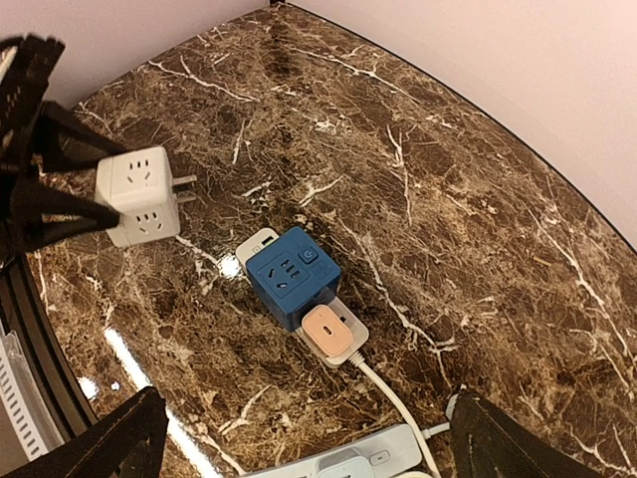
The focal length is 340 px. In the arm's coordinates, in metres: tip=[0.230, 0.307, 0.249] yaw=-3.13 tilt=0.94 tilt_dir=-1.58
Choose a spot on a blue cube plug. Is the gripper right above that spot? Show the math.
Blue cube plug: at (291, 276)
Going straight down, the gripper lands at: (304, 409)
Error right in the picture ≈ -0.012 m
Error up in the picture ≈ 0.104 m
Picture right, in the arm's axes = (cos(yaw), sin(yaw)) = (cos(-3.13), sin(-3.13)) = (-1.000, -0.012)
Picture up, in the arm's axes = (-sin(yaw), cos(yaw)) = (0.012, -1.000)
Move = error right · picture right + error up · picture up = -0.012 · (-1.000, -0.012) + 0.104 · (0.012, -1.000) = (0.013, -0.104) m
New position = tip + move = (0.230, 0.307) + (0.013, -0.104) = (0.243, 0.203) m
Distance to move = √(0.013² + (-0.104)²) = 0.105 m
Lined up (within 0.02 m)? 0.105 ≥ 0.02, so no
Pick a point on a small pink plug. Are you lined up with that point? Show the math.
Small pink plug: at (327, 332)
Going straight down, the gripper lands at: (304, 409)
Error right in the picture ≈ 0.018 m
Error up in the picture ≈ 0.063 m
Picture right, in the arm's axes = (cos(yaw), sin(yaw)) = (cos(-3.13), sin(-3.13)) = (-1.000, -0.012)
Picture up, in the arm's axes = (-sin(yaw), cos(yaw)) = (0.012, -1.000)
Move = error right · picture right + error up · picture up = 0.018 · (-1.000, -0.012) + 0.063 · (0.012, -1.000) = (-0.017, -0.063) m
New position = tip + move = (0.230, 0.307) + (-0.017, -0.063) = (0.213, 0.244) m
Distance to move = √((-0.017)² + (-0.063)²) = 0.065 m
Lined up (within 0.02 m)? 0.065 ≥ 0.02, so no
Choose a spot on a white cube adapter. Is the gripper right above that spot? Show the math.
White cube adapter: at (138, 195)
Going straight down, the gripper lands at: (304, 409)
Error right in the picture ≈ -0.118 m
Error up in the picture ≈ 0.131 m
Picture right, in the arm's axes = (cos(yaw), sin(yaw)) = (cos(-3.13), sin(-3.13)) = (-1.000, -0.012)
Picture up, in the arm's axes = (-sin(yaw), cos(yaw)) = (0.012, -1.000)
Move = error right · picture right + error up · picture up = -0.118 · (-1.000, -0.012) + 0.131 · (0.012, -1.000) = (0.120, -0.130) m
New position = tip + move = (0.230, 0.307) + (0.120, -0.130) = (0.350, 0.177) m
Distance to move = √(0.120² + (-0.130)²) = 0.177 m
Lined up (within 0.02 m)? 0.177 ≥ 0.02, so no
